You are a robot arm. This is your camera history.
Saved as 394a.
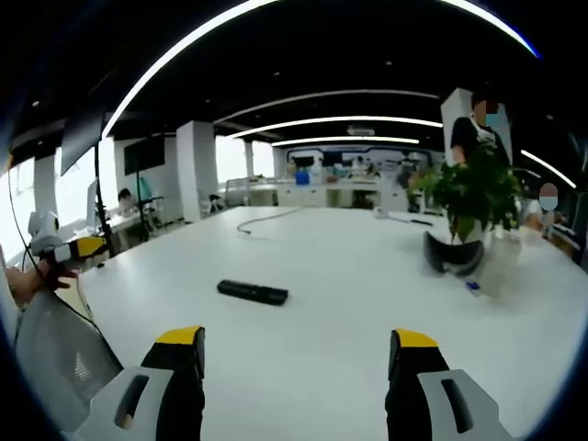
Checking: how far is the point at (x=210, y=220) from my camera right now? It's about 103 centimetres away.
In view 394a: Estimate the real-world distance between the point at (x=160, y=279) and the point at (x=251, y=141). 513 centimetres
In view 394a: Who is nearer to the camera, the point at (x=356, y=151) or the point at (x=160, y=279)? Looks like the point at (x=160, y=279).
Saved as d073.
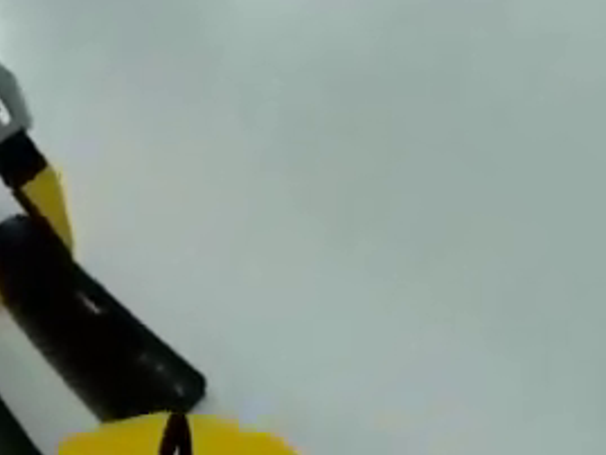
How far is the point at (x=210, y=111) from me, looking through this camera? It's 32 centimetres away.
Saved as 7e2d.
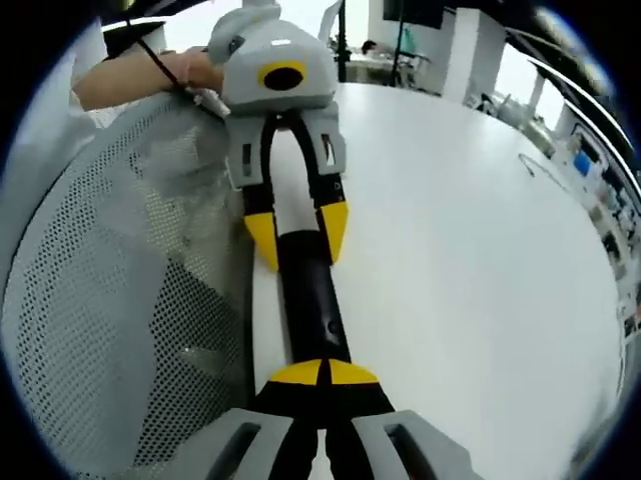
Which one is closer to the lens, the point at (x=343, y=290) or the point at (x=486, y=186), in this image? It's the point at (x=343, y=290).
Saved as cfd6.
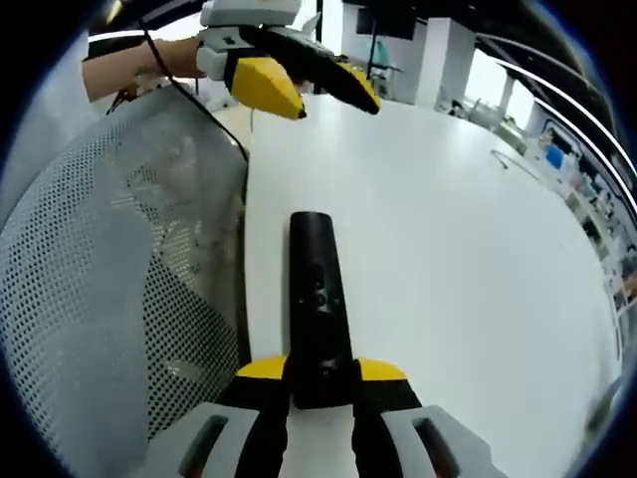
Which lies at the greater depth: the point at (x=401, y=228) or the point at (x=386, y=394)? The point at (x=401, y=228) is deeper.
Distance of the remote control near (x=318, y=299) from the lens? Approximately 13 centimetres.
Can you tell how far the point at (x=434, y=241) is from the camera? Around 19 centimetres.
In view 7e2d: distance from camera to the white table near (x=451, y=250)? 19 centimetres from the camera.
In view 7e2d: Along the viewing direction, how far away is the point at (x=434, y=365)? Roughly 13 centimetres.
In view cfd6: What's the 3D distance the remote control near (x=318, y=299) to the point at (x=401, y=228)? About 12 centimetres.
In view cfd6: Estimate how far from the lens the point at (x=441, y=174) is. I'd estimate 27 centimetres.
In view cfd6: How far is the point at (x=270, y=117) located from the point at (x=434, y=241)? 43 centimetres or so.
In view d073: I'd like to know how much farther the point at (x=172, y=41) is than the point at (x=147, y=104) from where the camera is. Around 7 centimetres, I think.
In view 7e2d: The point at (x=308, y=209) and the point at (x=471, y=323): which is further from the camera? My answer is the point at (x=308, y=209).
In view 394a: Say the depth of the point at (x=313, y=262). I'd say 49 centimetres.
